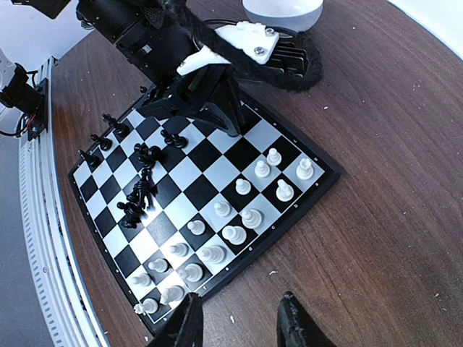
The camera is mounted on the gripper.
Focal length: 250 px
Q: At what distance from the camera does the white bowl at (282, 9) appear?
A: 28.6cm.
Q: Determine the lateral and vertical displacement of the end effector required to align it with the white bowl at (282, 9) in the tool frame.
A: Right 6.3cm; up 17.8cm.
